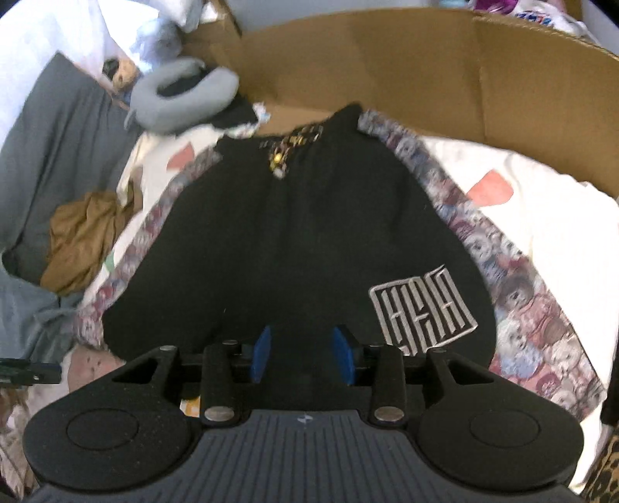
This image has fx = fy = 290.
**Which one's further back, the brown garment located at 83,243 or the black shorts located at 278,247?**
The brown garment is the farther one.

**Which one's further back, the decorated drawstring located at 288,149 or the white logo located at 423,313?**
The decorated drawstring is the farther one.

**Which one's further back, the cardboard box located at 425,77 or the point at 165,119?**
The point at 165,119 is the farther one.

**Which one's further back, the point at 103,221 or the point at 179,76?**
The point at 179,76 is the farther one.

